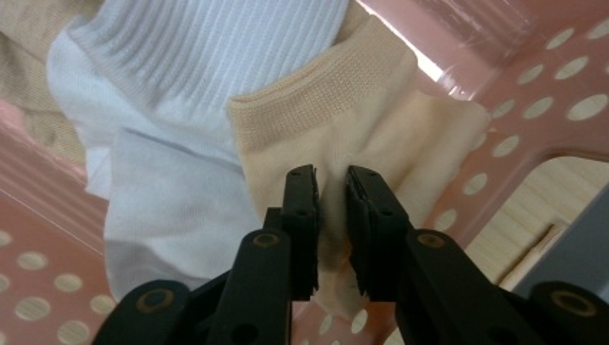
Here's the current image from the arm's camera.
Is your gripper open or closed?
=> Your gripper is nearly closed, with its fingers pinching some fabric.
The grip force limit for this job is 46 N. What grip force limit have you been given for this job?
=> 46 N
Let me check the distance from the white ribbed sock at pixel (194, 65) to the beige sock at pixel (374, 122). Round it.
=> 6 cm
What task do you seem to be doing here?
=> Picking up socks from a basket
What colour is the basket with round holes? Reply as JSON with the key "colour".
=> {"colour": "pink"}
